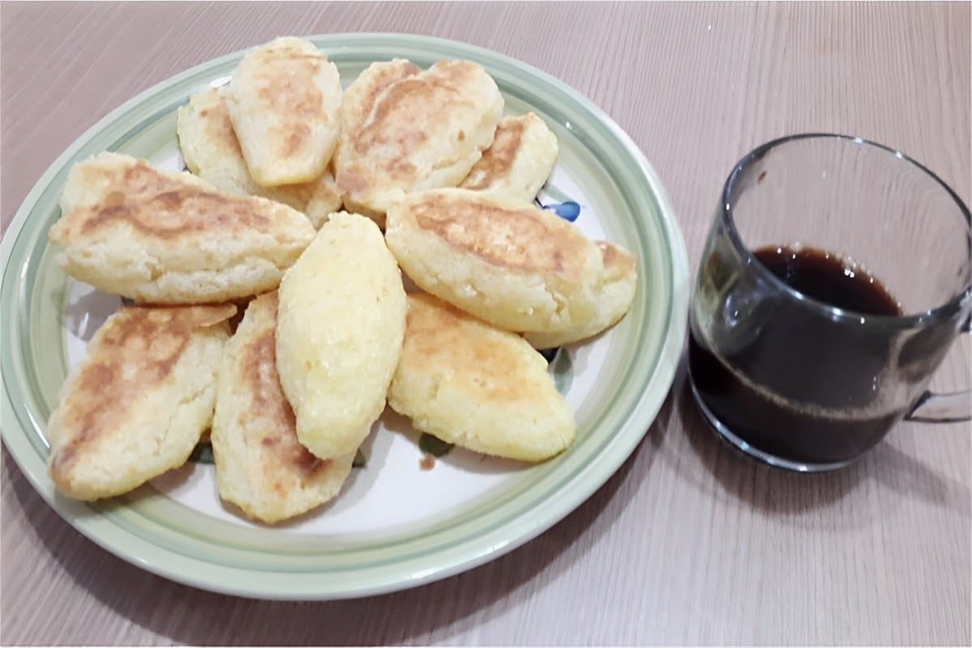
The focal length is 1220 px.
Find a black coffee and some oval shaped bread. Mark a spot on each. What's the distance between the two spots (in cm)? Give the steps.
Black coffee: pixel (803, 364), depth ~ 40.5 cm
Oval shaped bread: pixel (171, 235), depth ~ 43.3 cm
Offset in the image plane ~ 22.2 cm
Depth offset = 43.3 - 40.5 = 2.8 cm
Total distance = sqrt(offset in the image plane**2 + depth offset**2) = sqrt(22.2**2 + 2.8**2) = 22.4 cm
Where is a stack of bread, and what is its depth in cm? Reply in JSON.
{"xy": [324, 281], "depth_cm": 41.7}
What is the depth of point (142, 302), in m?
0.443
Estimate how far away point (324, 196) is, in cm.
47.5
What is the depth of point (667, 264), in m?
0.465
